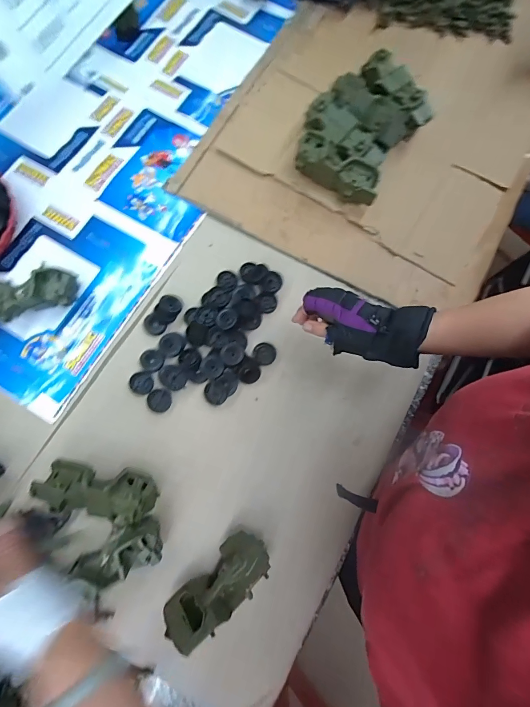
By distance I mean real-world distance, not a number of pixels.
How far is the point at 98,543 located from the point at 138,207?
643 millimetres

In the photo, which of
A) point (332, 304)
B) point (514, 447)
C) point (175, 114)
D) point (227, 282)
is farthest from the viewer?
point (175, 114)

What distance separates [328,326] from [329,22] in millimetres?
878

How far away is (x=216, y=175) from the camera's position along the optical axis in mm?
732

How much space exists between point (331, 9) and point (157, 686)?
4.788 feet

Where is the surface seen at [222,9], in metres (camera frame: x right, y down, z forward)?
(-0.110, -0.888, 0.892)

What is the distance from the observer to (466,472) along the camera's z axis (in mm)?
246

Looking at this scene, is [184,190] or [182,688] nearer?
[182,688]

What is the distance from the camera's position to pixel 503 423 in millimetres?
240

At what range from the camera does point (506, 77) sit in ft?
2.83

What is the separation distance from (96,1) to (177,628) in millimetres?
660

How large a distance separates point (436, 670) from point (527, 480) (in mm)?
117

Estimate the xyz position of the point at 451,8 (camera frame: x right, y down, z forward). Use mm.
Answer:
(462, -855, 856)

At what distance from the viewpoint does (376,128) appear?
711mm

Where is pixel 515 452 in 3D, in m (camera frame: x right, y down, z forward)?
(0.160, 0.063, 0.220)

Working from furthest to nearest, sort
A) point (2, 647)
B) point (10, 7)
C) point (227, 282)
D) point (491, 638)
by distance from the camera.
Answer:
point (227, 282), point (2, 647), point (491, 638), point (10, 7)

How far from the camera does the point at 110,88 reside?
31.47 inches

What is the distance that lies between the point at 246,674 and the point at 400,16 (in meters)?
1.43

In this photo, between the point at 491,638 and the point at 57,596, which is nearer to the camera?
the point at 491,638

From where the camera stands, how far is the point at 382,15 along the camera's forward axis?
861 mm

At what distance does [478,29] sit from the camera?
0.86 meters

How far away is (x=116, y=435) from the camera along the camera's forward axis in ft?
1.99

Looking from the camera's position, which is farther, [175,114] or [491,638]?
[175,114]
